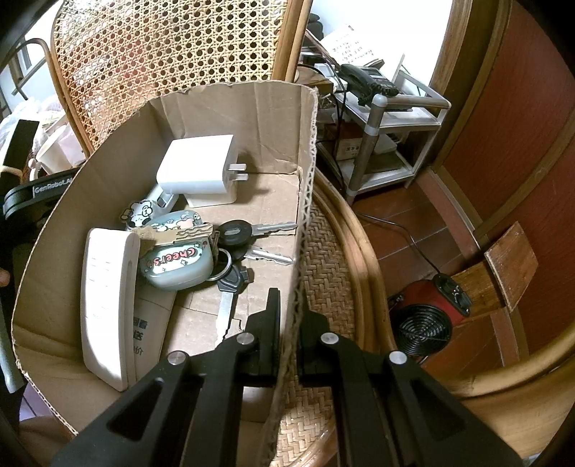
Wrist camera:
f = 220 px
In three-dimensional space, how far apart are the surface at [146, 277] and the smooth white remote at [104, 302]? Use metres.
Approximately 0.04 metres.
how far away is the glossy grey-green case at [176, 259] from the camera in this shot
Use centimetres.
It's roughly 13 centimetres from the lens.
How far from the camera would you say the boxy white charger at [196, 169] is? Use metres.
Around 0.16 metres.
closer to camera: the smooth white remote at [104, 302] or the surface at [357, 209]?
the smooth white remote at [104, 302]
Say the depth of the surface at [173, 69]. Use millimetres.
Maybe 190 millimetres.
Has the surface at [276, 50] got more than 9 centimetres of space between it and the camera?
yes
